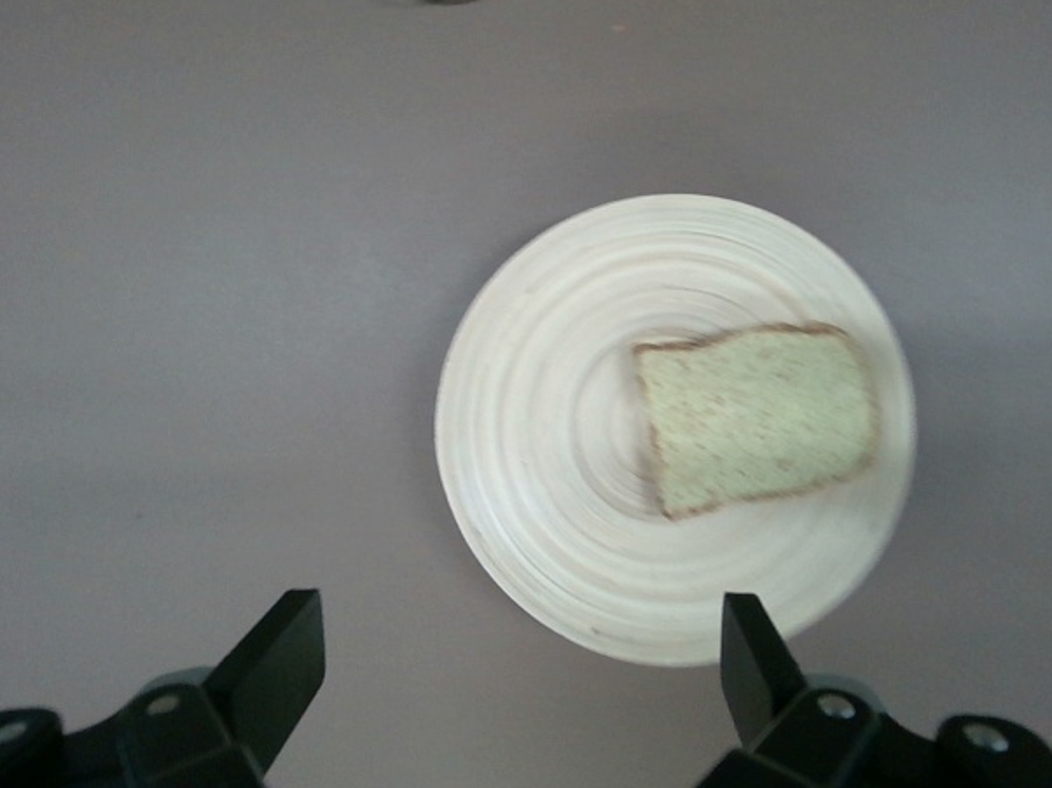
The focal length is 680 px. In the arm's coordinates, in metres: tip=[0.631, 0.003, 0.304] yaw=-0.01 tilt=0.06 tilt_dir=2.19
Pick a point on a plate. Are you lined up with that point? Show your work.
Plate: at (542, 430)
Where the gripper would land: (566, 450)
Offset right in the image ≈ -0.016 m
Offset up in the image ≈ 0.014 m
Image right, in the arm's axes = (cos(yaw), sin(yaw)) = (cos(-0.01), sin(-0.01)) = (1.000, -0.010)
Image up, in the arm's axes = (-sin(yaw), cos(yaw)) = (0.010, 1.000)
Move = offset right × image right + offset up × image up = -0.016 × (1.000, -0.010) + 0.014 × (0.010, 1.000) = (-0.016, 0.014) m
New position = tip + move = (0.631, 0.003) + (-0.016, 0.014) = (0.615, 0.017) m
Distance to move = √((-0.016)² + 0.014²) = 0.021 m
Lined up (within 0.02 m)? 0.021 ≥ 0.02, so no
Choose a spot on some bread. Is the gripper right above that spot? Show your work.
Bread: at (762, 413)
Where the gripper would land: (566, 450)
Offset right in the image ≈ 0.126 m
Offset up in the image ≈ 0.025 m
Image right, in the arm's axes = (cos(yaw), sin(yaw)) = (cos(-0.01), sin(-0.01)) = (1.000, -0.010)
Image up, in the arm's axes = (-sin(yaw), cos(yaw)) = (0.010, 1.000)
Move = offset right × image right + offset up × image up = 0.126 × (1.000, -0.010) + 0.025 × (0.010, 1.000) = (0.126, 0.024) m
New position = tip + move = (0.631, 0.003) + (0.126, 0.024) = (0.757, 0.027) m
Distance to move = √(0.126² + 0.024²) = 0.128 m
Lined up (within 0.02 m)? 0.128 ≥ 0.02, so no
